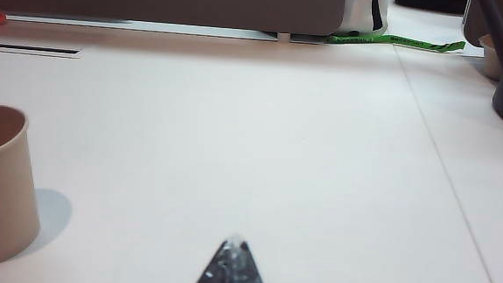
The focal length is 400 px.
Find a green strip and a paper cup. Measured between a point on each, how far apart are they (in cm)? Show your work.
Green strip: pixel (396, 40), depth ≈ 73.9 cm
Paper cup: pixel (6, 185), depth ≈ 26.2 cm
Offset in the image plane ≈ 43.3 cm
Depth offset = 73.9 - 26.2 = 47.7 cm
Total distance = √(offset in the image plane² + depth offset²) = √(43.3² + 47.7²) = 64.4 cm
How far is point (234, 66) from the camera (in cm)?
61.5
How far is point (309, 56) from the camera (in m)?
0.67
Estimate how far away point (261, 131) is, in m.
0.45
